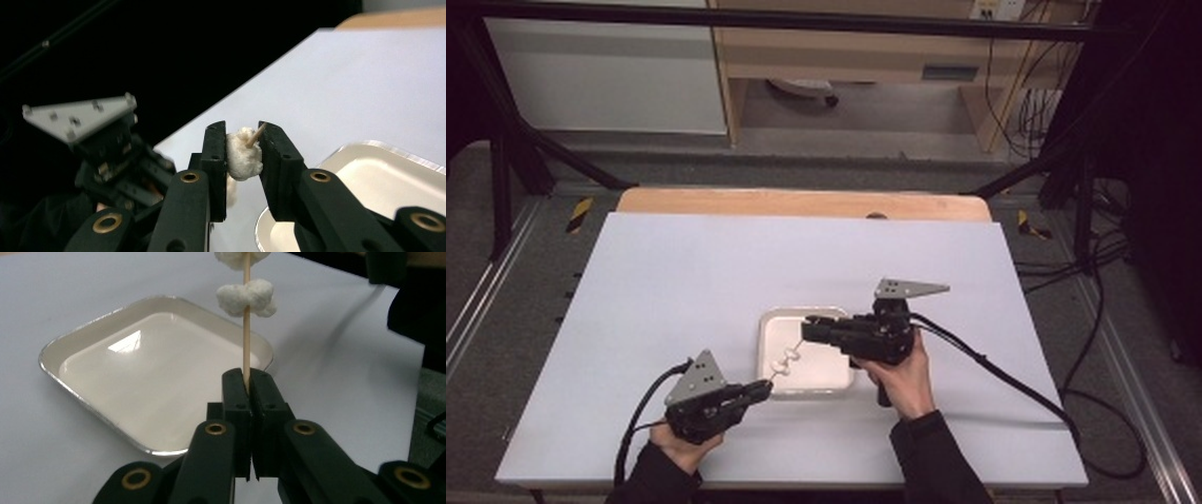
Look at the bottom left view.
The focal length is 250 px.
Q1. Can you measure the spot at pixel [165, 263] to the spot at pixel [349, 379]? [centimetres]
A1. about 30.5 centimetres

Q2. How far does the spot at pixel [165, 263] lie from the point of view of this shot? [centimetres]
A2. about 37.7 centimetres

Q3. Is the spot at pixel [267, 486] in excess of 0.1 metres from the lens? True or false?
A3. true

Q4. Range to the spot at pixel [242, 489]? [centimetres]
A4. about 15.4 centimetres

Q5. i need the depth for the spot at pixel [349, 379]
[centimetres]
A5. about 24.2 centimetres

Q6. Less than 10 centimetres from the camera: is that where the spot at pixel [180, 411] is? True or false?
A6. false

